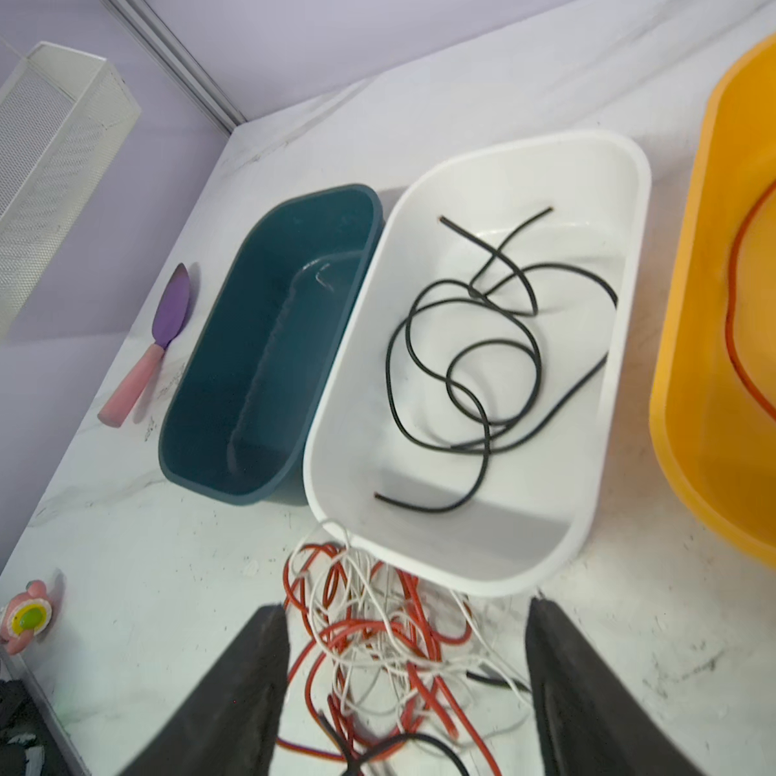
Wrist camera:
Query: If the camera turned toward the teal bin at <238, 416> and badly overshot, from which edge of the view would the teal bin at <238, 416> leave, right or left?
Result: Right.
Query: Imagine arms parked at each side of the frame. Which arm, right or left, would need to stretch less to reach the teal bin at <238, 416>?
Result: Left.
